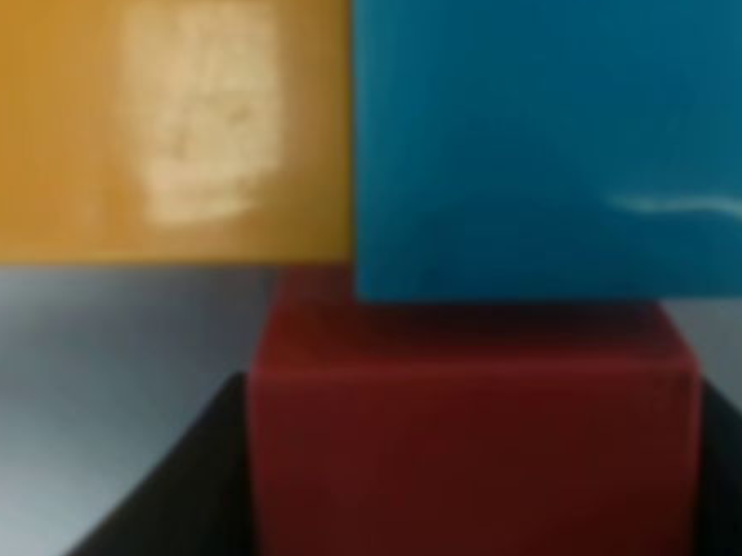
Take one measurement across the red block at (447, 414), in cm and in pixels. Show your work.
Actual span ~ 4.3 cm
Edge pixels: (249, 414), (697, 414)
Span in pixels = 697 - 249 = 448 px
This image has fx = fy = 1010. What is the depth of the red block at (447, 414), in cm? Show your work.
Distance from the camera = focal length * actual span / span in pixels = 1010 * 4.3 / 448 = 9.7 cm
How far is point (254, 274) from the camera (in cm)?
12.6
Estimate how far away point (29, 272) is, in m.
0.126
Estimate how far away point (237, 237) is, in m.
0.095
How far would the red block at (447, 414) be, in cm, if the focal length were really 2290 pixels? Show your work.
Distance from the camera = focal length * actual span / span in pixels = 2290 * 4.3 / 448 = 22.0 cm
